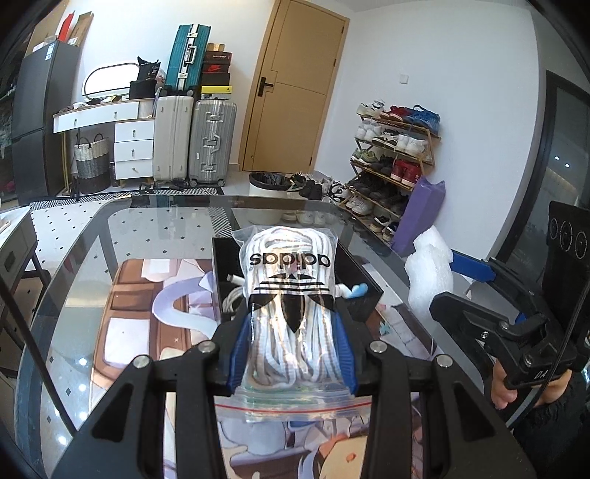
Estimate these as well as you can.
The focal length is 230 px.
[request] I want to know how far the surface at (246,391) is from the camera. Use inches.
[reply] 3.7 in
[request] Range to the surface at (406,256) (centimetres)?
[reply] 150.5 cm
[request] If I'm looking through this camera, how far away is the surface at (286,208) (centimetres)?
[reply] 60.5 cm
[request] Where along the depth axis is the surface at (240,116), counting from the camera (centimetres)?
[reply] 198.3 cm
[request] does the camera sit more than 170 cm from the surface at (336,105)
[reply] yep
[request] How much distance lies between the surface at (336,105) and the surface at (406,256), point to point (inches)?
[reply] 72.1 in
